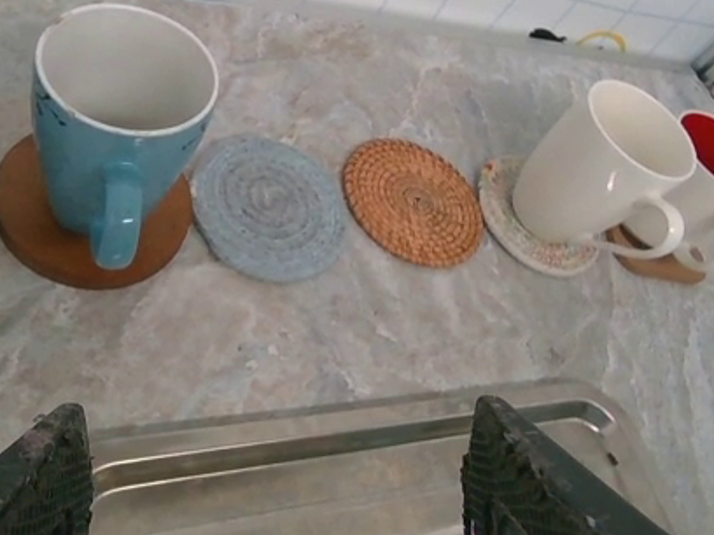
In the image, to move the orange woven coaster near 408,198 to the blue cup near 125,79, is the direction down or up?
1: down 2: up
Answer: 2
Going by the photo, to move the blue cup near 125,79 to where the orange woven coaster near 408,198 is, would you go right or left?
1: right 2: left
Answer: 1
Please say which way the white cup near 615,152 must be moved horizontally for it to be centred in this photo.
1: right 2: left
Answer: 2
